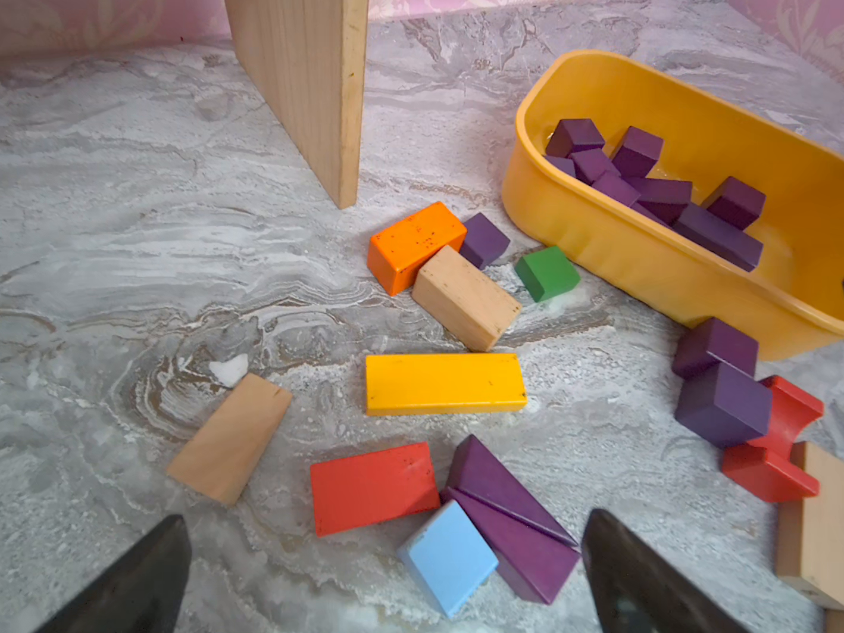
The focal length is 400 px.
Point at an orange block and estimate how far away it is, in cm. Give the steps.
Location: (415, 243)
Edge pixels: (374, 274), (453, 215)
Apparent span = √((453 − 374)² + (274 − 215)²) = 99 px
Physical span ≈ 6.5 cm
Distance from the camera = focal length × physical span ÷ apparent span = 400 × 6.5 ÷ 99 = 26.3 cm
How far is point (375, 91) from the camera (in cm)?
37.0
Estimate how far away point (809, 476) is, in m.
0.207
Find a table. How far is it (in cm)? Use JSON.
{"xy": [6, 262], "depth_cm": 24.6}
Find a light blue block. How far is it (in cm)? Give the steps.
Location: (445, 555)
Edge pixels: (420, 585), (479, 533)
Apparent span = √((479 − 420)² + (585 − 533)²) = 79 px
Physical span ≈ 3.2 cm
Distance from the camera = focal length × physical span ÷ apparent span = 400 × 3.2 ÷ 79 = 16.2 cm
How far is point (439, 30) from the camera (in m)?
0.434
